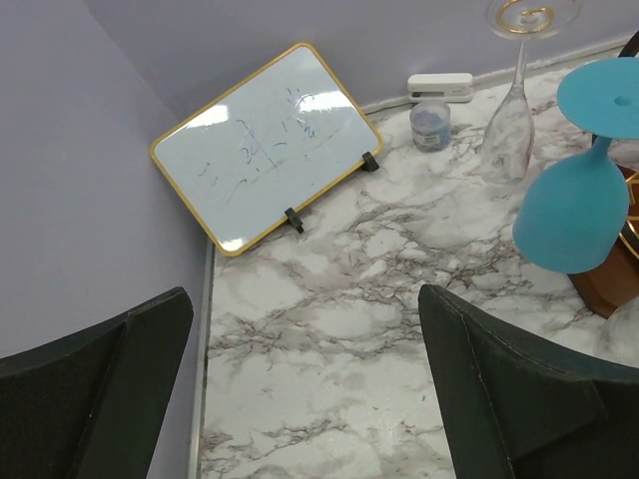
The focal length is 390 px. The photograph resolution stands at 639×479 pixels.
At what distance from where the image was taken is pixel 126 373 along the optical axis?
0.324 feet

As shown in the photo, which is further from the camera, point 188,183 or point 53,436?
point 188,183

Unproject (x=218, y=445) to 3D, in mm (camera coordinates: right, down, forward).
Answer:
(-127, 243, 471)

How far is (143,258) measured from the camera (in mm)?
509

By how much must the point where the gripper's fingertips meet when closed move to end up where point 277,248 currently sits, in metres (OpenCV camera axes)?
(-0.063, -0.012, 0.445)

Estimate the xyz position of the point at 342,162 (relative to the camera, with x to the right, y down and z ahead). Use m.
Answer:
(0.030, -0.125, 0.594)

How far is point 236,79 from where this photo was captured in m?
0.643

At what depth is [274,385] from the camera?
19.27 inches

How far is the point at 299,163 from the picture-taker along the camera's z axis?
0.590 m

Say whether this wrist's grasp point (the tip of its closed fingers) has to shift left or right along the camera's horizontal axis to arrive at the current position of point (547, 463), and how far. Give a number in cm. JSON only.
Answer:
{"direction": "right", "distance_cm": 4.8}

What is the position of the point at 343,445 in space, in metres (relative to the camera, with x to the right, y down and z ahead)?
(0.023, 0.224, 0.434)

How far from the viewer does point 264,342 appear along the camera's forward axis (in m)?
0.523

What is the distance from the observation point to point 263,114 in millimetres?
592

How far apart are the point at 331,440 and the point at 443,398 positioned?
14.30 inches

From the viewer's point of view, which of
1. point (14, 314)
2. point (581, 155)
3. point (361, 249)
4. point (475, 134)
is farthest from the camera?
point (475, 134)

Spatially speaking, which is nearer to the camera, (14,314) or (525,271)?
(14,314)

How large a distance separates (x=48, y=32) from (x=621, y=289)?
2.293ft

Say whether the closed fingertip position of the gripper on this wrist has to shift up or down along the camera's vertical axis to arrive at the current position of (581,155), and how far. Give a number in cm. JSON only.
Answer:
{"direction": "up", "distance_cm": 8.7}

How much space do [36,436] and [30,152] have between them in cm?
41.0

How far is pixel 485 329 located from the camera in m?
0.096

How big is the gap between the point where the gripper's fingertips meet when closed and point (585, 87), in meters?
0.242

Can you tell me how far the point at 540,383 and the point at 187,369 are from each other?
0.530m

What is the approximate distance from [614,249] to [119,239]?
22.96 inches

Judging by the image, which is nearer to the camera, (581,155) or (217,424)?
(581,155)

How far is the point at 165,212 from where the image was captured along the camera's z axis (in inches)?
22.99

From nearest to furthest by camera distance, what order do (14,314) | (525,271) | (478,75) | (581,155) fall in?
(581,155) → (14,314) → (525,271) → (478,75)

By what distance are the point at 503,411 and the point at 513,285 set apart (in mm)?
433
